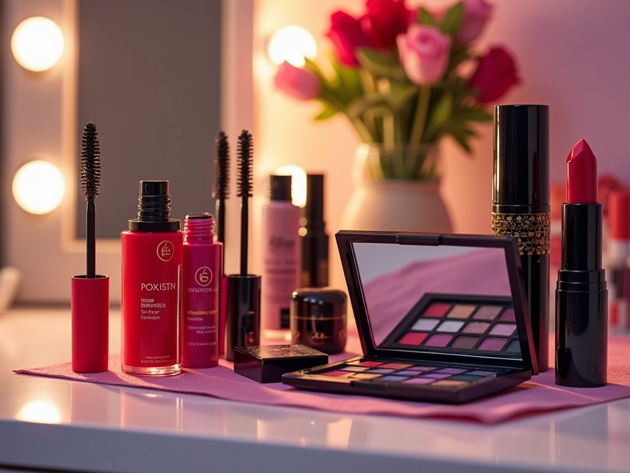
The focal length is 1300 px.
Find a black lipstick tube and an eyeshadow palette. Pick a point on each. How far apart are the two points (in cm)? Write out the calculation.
Black lipstick tube: pixel (526, 205), depth ≈ 59.3 cm
Eyeshadow palette: pixel (431, 318), depth ≈ 61.6 cm
Gap across the image ≈ 6.7 cm
Depth gap = 61.6 − 59.3 = 2.3 cm
Straight-line distance = √(gap across the image² + depth gap²) = √(6.7² + 2.3²) = 7.1 cm
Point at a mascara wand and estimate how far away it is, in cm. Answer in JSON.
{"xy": [90, 282], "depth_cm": 59.0}
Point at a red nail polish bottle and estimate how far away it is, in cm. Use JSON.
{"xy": [151, 286], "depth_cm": 58.2}
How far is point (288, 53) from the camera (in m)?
0.876
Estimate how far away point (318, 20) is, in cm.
88.9
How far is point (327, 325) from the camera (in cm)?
64.4
